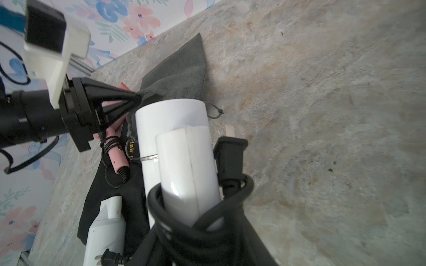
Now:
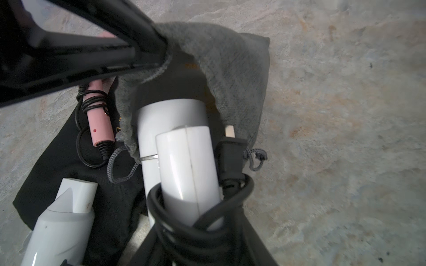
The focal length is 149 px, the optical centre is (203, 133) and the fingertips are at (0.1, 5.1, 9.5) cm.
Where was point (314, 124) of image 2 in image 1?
[254, 93]
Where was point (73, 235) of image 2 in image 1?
[112, 234]
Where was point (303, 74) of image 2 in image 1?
[238, 63]
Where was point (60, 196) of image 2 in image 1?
[100, 212]
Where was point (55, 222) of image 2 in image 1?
[98, 226]
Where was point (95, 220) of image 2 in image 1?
[127, 224]
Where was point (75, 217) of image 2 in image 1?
[111, 221]
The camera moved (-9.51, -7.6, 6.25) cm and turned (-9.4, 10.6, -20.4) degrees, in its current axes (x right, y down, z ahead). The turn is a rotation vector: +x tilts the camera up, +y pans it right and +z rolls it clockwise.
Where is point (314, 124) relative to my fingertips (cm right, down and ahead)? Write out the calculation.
Match in image 1: (254, 93)
Lens distortion: small
Corrected for the turn = (254, 93) rotated by (9.4, -10.6, 20.4) degrees = (242, 85)
Parallax in x = 242 - 314 = -72 px
Pixels from centre = 242 - 203 = 39 px
Depth = (focal length · move right - pixels from centre · move ahead) / parallax = (149 · (-9.51) - 39 · 6.25) / (-72) = (-1416.99 - 243.75) / (-72) = -1660.74 / (-72) = 23.1 cm
Right of the camera ≈ 17.2 cm
Down from the camera ≈ -1.2 cm
From the fingertips = (right, down, depth) - fingertips = (17.2, -1.2, 23.1) - (0.1, 5.1, 9.5) = (17.1, -6.3, 13.6) cm
Between the fingers? no
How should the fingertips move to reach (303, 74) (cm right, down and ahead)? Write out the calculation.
Match in image 1: (238, 63)
Lens distortion: small
Corrected for the turn = (238, 63) rotated by (9.4, -10.6, 20.4) degrees = (239, 48)
Parallax in x = 239 - 303 = -64 px
Pixels from centre = 239 - 203 = 36 px
Depth = (focal length · move right - pixels from centre · move ahead) / parallax = (149 · (-9.51) - 36 · 6.25) / (-64) = (-1416.99 - 225) / (-64) = -1641.99 / (-64) = 25.7 cm
Right of the camera ≈ 17.2 cm
Down from the camera ≈ -9.4 cm
From the fingertips = (right, down, depth) - fingertips = (17.2, -9.4, 25.7) - (0.1, 5.1, 9.5) = (17.1, -14.5, 16.2) cm
Between the fingers? no
